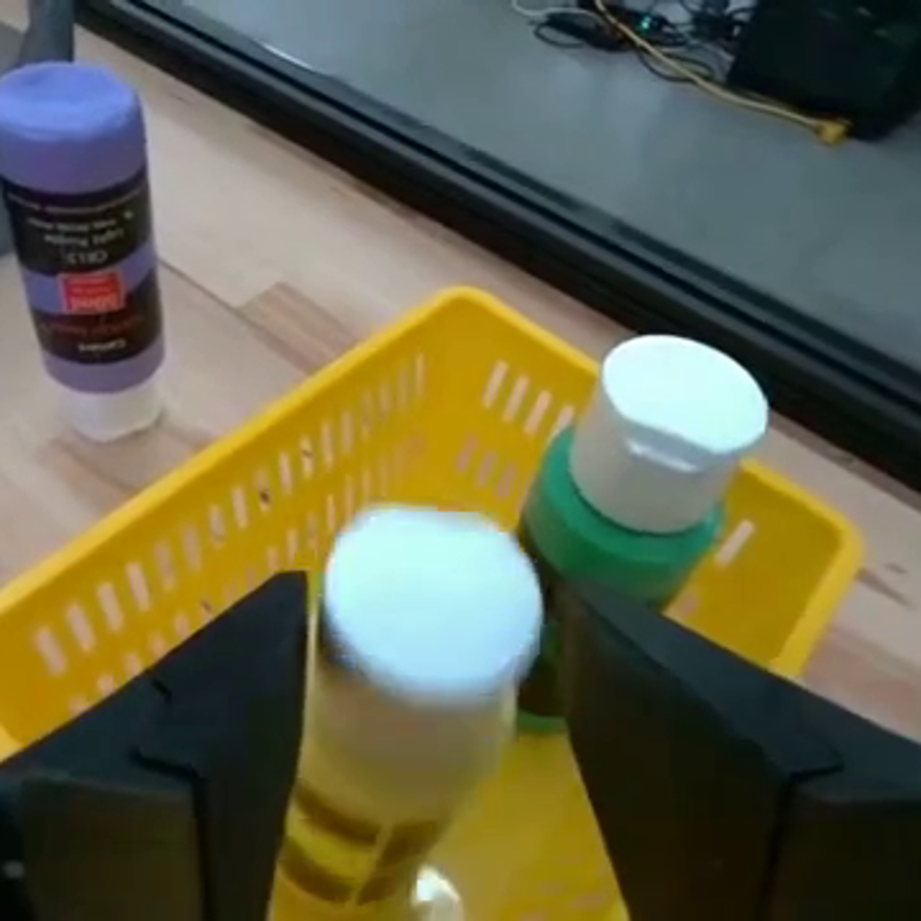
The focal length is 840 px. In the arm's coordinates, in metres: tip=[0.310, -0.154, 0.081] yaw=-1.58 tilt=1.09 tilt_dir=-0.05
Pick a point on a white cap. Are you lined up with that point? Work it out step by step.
White cap: pixel (428, 602)
Going straight down, the gripper lands at: (436, 605)
Offset right in the picture ~ -0.002 m
Offset up in the picture ~ -0.003 m
Picture right, in the arm's axes = (cos(yaw), sin(yaw)) = (cos(-1.58), sin(-1.58)) = (-0.009, -1.000)
Picture up, in the arm's axes = (-sin(yaw), cos(yaw)) = (1.000, -0.009)
Move = offset right * picture right + offset up * picture up = -0.002 * (-0.009, -1.000) + (-0.003) * (1.000, -0.009) = (-0.003, 0.002) m
New position = tip + move = (0.310, -0.154) + (-0.003, 0.002) = (0.307, -0.152) m
Distance to move = sqrt((-0.003)**2 + 0.002**2) = 0.004 m
Lined up (within 0.02 m)? 0.004 < 0.02, so yes
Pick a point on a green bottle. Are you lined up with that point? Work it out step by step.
Green bottle: pixel (640, 487)
Going straight down, the gripper lands at: (436, 605)
Offset right in the picture ~ 0.036 m
Offset up in the picture ~ 0.028 m
Picture right, in the arm's axes = (cos(yaw), sin(yaw)) = (cos(-1.58), sin(-1.58)) = (-0.009, -1.000)
Picture up, in the arm's axes = (-sin(yaw), cos(yaw)) = (1.000, -0.009)
Move = offset right * picture right + offset up * picture up = 0.036 * (-0.009, -1.000) + 0.028 * (1.000, -0.009) = (0.028, -0.036) m
New position = tip + move = (0.310, -0.154) + (0.028, -0.036) = (0.338, -0.190) m
Distance to move = sqrt(0.028**2 + (-0.036)**2) = 0.046 m
Lined up (within 0.02 m)? 0.046 >= 0.02, so no
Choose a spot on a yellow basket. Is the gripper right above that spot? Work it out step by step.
Yellow basket: pixel (177, 553)
Going straight down, the gripper lands at: (436, 605)
Offset right in the picture ~ -0.044 m
Offset up in the picture ~ 0.043 m
Picture right, in the arm's axes = (cos(yaw), sin(yaw)) = (cos(-1.58), sin(-1.58)) = (-0.009, -1.000)
Picture up, in the arm's axes = (-sin(yaw), cos(yaw)) = (1.000, -0.009)
Move = offset right * picture right + offset up * picture up = -0.044 * (-0.009, -1.000) + 0.043 * (1.000, -0.009) = (0.043, 0.044) m
New position = tip + move = (0.310, -0.154) + (0.043, 0.044) = (0.353, -0.110) m
Distance to move = sqrt(0.043**2 + 0.044**2) = 0.062 m
Lined up (within 0.02 m)? 0.062 >= 0.02, so no
